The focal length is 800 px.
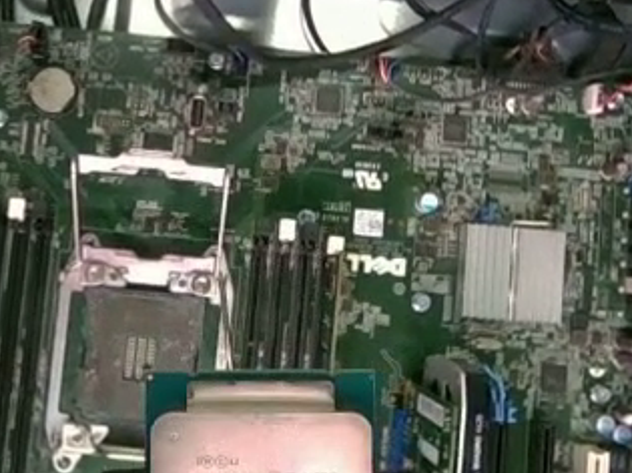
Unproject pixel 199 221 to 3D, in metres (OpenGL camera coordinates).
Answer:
(-0.052, 0.007, -0.350)

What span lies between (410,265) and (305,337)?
0.056m

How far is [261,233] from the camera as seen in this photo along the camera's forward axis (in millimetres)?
349

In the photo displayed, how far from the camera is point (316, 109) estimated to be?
0.358 m

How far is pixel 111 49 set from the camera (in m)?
0.345

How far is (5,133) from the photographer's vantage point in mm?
338

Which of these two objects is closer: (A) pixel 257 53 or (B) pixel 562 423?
(A) pixel 257 53

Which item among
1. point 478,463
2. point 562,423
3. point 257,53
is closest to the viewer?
point 478,463

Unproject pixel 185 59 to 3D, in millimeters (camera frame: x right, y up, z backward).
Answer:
(-59, 80, -351)

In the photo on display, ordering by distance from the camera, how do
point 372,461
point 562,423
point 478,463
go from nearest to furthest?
1. point 372,461
2. point 478,463
3. point 562,423

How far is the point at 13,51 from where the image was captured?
0.338 meters

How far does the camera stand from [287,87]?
1.169ft

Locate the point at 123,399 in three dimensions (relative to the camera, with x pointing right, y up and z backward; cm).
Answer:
(-8.3, -7.0, -34.1)

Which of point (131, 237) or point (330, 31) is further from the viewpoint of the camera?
point (330, 31)

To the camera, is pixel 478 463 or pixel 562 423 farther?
pixel 562 423

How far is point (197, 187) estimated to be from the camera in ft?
1.148

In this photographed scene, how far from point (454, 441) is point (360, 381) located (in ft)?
0.461

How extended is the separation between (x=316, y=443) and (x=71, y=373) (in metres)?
0.213

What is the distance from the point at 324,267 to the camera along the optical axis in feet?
1.150

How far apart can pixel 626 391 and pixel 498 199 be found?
10.1cm

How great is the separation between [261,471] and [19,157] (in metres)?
0.235

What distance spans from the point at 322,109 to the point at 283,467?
0.751ft

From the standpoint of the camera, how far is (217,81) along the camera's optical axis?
0.352 meters
